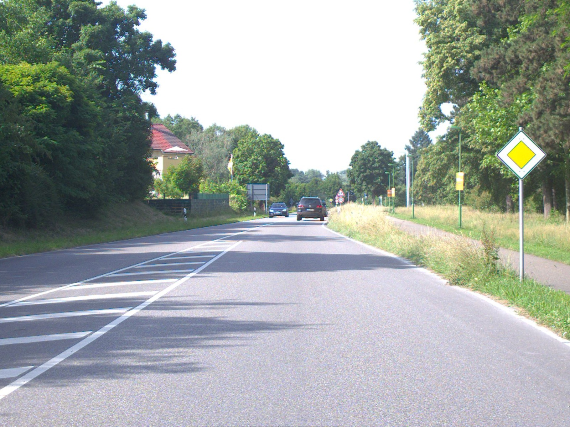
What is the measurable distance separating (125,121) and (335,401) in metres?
59.5

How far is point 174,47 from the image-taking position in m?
67.3

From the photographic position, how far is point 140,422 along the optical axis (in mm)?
8328

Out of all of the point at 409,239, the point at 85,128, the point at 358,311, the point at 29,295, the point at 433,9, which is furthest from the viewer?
the point at 433,9

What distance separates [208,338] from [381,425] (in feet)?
17.3

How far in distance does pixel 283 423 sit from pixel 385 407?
1087 mm

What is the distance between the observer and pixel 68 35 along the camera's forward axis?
6530 centimetres

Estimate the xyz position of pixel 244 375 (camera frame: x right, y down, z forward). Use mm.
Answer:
(-350, 1403, 10623)

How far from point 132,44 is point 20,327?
51960 millimetres

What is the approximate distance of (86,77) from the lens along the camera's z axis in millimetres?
52219

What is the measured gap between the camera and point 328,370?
11.0 meters

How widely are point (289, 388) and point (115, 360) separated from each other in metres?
2.24

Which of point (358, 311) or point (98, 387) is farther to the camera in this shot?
point (358, 311)

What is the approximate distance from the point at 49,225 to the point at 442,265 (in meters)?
23.9

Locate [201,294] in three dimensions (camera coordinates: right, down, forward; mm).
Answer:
(-1349, 1296, 19599)

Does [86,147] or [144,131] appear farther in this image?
[144,131]

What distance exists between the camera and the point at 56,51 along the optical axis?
194 feet

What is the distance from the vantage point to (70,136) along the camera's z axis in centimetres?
4931

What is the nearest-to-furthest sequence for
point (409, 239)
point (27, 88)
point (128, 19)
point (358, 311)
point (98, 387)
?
1. point (98, 387)
2. point (358, 311)
3. point (409, 239)
4. point (27, 88)
5. point (128, 19)

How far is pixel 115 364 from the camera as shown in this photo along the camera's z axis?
11.4 m

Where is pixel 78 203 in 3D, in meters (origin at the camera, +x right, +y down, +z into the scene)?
(-9.64, -0.48, 56.88)

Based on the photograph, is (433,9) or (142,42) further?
(433,9)

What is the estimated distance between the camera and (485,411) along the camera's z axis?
902 centimetres
